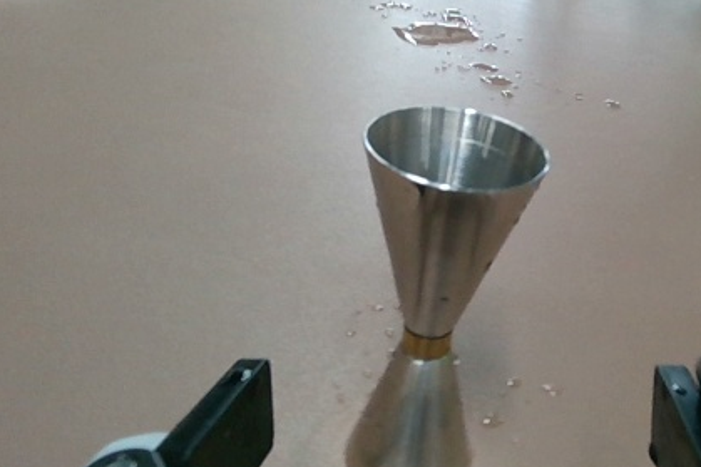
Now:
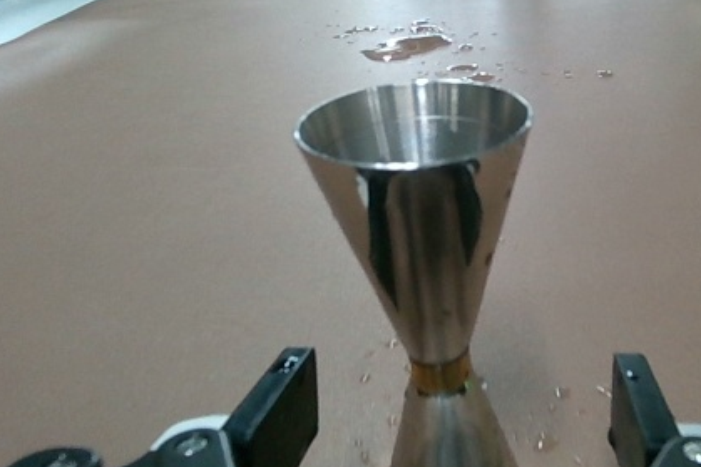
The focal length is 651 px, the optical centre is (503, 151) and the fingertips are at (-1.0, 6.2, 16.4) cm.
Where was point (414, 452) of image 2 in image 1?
[389, 402]
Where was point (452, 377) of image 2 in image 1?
[436, 349]
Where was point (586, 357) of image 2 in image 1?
[541, 358]
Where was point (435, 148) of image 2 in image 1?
[466, 166]
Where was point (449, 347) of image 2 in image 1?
[439, 325]
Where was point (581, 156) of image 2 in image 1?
[574, 178]
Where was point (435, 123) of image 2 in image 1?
[471, 146]
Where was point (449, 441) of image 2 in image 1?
[419, 400]
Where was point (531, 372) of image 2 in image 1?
[492, 360]
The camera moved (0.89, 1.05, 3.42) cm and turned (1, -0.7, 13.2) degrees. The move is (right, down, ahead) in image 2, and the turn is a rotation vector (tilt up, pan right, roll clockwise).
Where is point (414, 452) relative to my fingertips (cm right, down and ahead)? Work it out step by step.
Match in image 1: (389, 402)
Lens distortion: small
Corrected for the turn = (389, 402) rotated by (-1, 0.7, -13.2) degrees = (458, 433)
Disparity in x = 458 - 414 = 44 px
Pixels from centre = 458 - 503 = -45 px
Depth = (focal length * move right - pixels from centre * move ahead) / disparity = (651 * 0.89 - (-45) * 3.42) / 44 = (579.39 - (-153.9)) / 44 = 733.29 / 44 = 16.7 cm
Right of the camera = (x - centre x) * depth / focal length = (414 - 503) * 16.7 / 651 = -2.3 cm
Down from the camera = (y - centre y) * depth / focal length = (452 - 151) * 16.7 / 651 = 7.7 cm
From the fingertips = (right, down, depth) - fingertips = (-2.3, 7.7, 16.7) - (-1.0, 6.2, 16.4) = (-1.3, 1.5, 0.3) cm
Would closing now pinch that exact spot? maybe
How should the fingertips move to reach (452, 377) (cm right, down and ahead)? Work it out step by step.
Match in image 1: (436, 349)
Lens distortion: small
Corrected for the turn = (436, 349) rotated by (-1, 0.7, -13.2) degrees = (492, 370)
Disparity in x = 492 - 452 = 40 px
Pixels from centre = 492 - 503 = -11 px
Depth = (focal length * move right - pixels from centre * move ahead) / disparity = (651 * 0.89 - (-11) * 3.42) / 40 = (579.39 - (-37.62)) / 40 = 617.01 / 40 = 15.4 cm
Right of the camera = (x - centre x) * depth / focal length = (452 - 503) * 15.4 / 651 = -1.2 cm
Down from the camera = (y - centre y) * depth / focal length = (377 - 151) * 15.4 / 651 = 5.3 cm
From the fingertips = (right, down, depth) - fingertips = (-1.2, 5.3, 15.4) - (-1.0, 6.2, 16.4) = (-0.2, -0.9, -1.0) cm
Would closing now pinch that exact spot? yes
